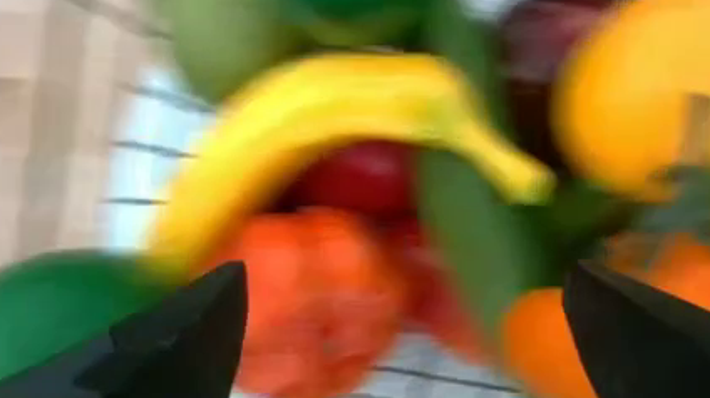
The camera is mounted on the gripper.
To widen the gap between the banana and the green fruit at (57, 296) by nudging only the green fruit at (57, 296), which side of the green fruit at (57, 296) do you touch, right or left, in the camera's view?
right
If your eyes travel down the frame, which of the banana or the green fruit at (57, 296) is the final one they meet?
the green fruit
Which sits closer to the frame's right border: the green fruit at (57, 296) or the banana?
the banana
